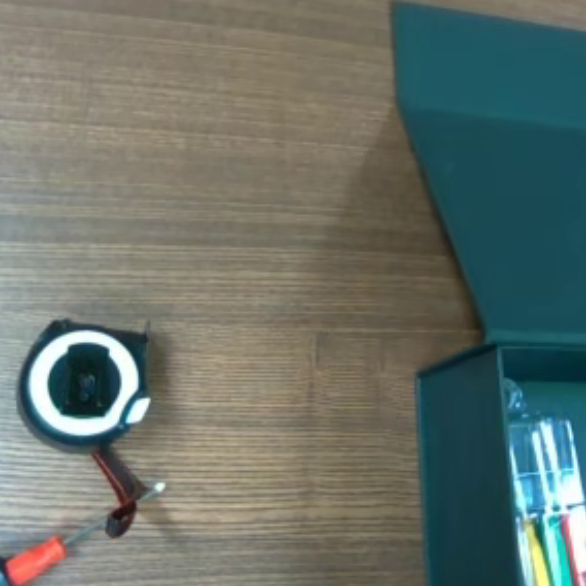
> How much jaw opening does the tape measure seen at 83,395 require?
about 0.054 meters
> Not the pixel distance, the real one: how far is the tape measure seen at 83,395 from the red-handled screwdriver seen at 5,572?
about 0.079 meters
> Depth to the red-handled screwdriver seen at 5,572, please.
about 0.276 meters
